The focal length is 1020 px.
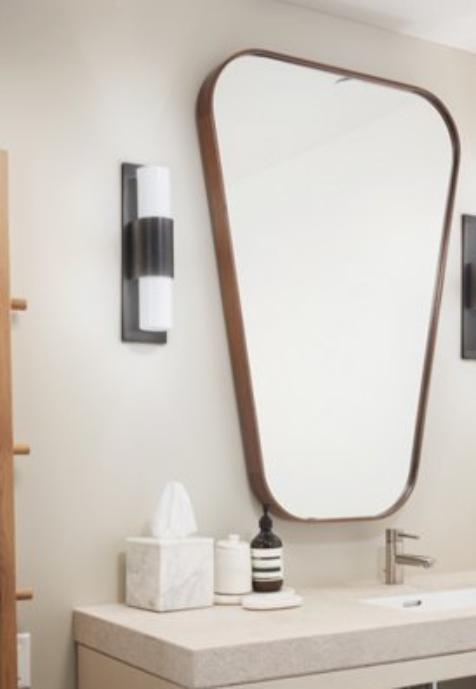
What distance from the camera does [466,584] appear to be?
2665 millimetres

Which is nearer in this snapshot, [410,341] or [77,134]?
[77,134]

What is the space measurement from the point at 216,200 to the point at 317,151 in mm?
334

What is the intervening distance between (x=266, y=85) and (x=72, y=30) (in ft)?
1.61

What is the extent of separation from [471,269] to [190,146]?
93 cm

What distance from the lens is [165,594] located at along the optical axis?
7.01 feet

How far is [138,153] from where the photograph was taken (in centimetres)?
245

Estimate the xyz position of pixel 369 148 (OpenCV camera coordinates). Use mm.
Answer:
(344, -508, 2763)

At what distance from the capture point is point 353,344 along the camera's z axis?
268 cm

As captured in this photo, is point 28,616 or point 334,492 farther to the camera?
point 334,492

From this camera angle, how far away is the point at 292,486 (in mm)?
2543

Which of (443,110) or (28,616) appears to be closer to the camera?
(28,616)

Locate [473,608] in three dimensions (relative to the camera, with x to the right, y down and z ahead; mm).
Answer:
(515, 577, 2189)

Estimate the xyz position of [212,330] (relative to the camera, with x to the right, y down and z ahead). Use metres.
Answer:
(-0.06, -0.03, 2.50)

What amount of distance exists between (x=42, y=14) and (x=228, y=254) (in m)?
0.67

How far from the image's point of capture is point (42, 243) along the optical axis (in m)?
2.30

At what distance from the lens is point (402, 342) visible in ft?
9.11

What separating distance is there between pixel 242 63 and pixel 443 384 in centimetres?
104

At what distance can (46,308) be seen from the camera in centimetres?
228

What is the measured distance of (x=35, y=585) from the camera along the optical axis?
7.20ft

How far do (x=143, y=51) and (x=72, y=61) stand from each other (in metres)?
0.19
